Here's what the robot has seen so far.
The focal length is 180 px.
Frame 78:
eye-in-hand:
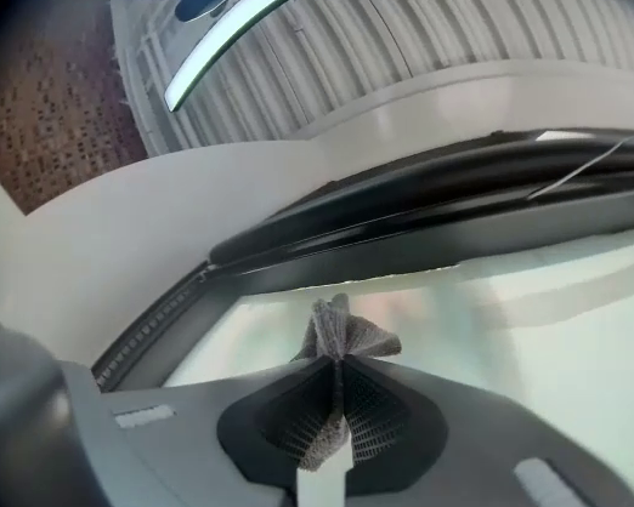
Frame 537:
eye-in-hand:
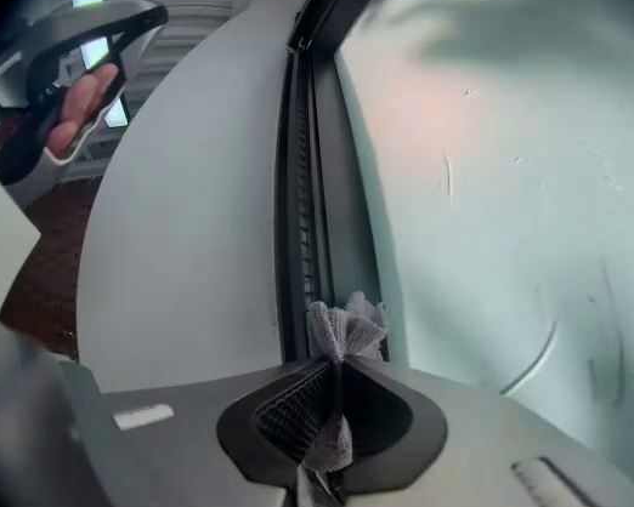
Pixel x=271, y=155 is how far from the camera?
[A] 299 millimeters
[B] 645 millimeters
[A]
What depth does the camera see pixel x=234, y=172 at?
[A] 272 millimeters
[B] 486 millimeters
[A]
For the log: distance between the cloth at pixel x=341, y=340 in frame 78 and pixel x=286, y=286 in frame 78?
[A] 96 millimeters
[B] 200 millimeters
[B]
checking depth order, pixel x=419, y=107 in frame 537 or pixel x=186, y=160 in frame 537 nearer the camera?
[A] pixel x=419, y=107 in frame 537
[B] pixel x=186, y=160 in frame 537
[A]
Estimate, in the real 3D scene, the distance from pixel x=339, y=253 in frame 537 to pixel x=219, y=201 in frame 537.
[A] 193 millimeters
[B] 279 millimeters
[A]
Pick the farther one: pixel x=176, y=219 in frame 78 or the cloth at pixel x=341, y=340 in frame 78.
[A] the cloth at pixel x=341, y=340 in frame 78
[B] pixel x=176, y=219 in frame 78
[B]
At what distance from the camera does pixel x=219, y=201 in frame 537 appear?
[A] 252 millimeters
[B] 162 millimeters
[A]
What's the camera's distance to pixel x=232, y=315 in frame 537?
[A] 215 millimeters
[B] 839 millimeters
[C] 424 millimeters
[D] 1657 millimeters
[A]
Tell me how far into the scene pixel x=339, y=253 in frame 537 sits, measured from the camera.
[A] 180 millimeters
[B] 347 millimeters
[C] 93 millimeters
[A]
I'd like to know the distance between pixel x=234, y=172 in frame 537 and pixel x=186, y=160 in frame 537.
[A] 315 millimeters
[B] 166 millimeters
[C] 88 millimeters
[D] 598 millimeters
[C]
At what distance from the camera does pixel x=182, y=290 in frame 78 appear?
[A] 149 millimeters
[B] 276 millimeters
[B]
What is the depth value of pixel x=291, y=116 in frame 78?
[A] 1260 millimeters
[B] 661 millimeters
[A]
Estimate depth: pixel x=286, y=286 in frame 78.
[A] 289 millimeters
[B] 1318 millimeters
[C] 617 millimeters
[A]
